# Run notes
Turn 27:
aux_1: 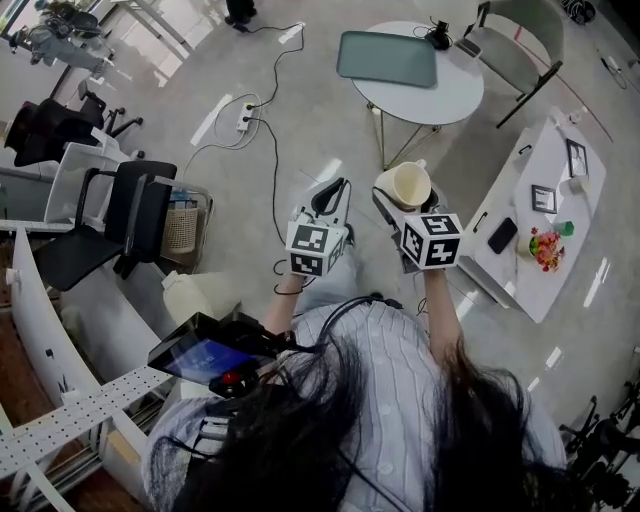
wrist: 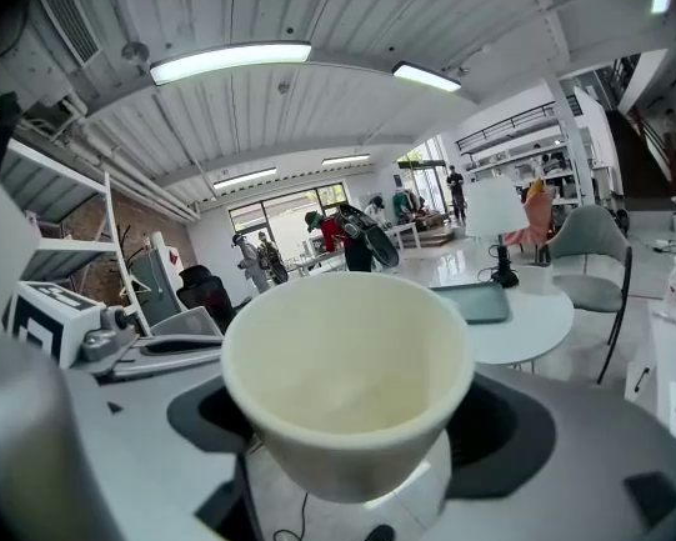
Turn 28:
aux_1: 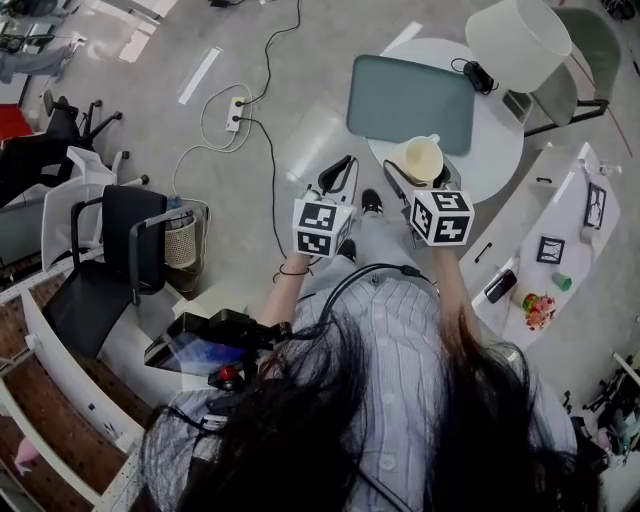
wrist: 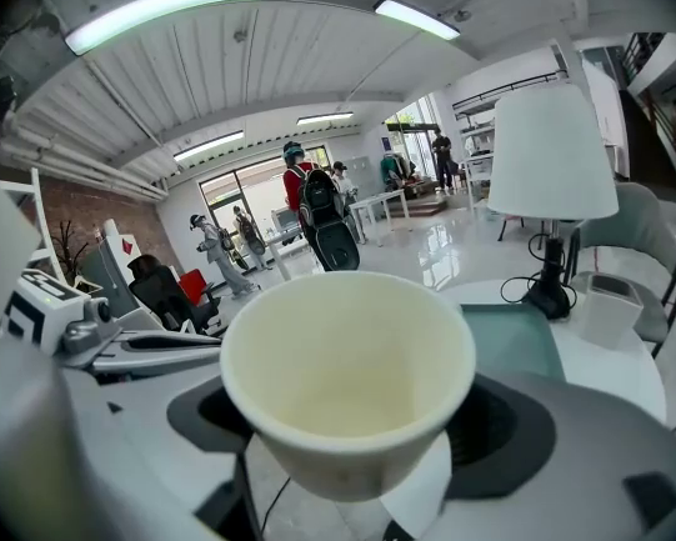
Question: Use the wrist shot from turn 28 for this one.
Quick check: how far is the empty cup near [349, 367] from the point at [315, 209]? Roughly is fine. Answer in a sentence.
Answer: The direct distance between the empty cup near [349, 367] and the point at [315, 209] works out to 4 feet.

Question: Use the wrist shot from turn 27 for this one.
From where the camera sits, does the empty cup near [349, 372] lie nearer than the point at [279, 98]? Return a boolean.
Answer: True

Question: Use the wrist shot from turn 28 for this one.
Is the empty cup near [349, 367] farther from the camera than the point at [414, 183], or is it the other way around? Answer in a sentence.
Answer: When the empty cup near [349, 367] and the point at [414, 183] are compared by camera distance, the farther is the point at [414, 183].

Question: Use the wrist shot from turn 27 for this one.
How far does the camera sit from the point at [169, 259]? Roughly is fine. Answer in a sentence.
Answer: In camera coordinates, the point at [169, 259] has a depth of 6 feet.

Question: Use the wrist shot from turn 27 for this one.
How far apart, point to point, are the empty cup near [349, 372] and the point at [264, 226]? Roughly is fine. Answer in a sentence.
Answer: A straight line from the empty cup near [349, 372] to the point at [264, 226] would be 17 feet long.

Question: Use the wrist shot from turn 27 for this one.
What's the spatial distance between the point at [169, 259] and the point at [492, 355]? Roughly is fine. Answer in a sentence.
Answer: The vector from the point at [169, 259] to the point at [492, 355] has a length of 9 feet.

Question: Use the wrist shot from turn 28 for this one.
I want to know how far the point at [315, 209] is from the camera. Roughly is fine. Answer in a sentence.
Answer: The point at [315, 209] appears at a camera distance of 4 feet.

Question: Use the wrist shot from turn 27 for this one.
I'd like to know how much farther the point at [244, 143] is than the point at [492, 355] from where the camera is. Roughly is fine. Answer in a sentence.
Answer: The additional distance from the camera to the point at [244, 143], beyond the point at [492, 355], is 7 feet.

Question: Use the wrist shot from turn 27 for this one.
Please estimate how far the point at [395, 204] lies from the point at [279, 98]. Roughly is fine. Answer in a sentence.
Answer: Between the point at [395, 204] and the point at [279, 98], the distance is 14 feet.

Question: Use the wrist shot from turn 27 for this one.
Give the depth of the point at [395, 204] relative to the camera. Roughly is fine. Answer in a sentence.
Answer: The scene depth at the point at [395, 204] is 17 feet.

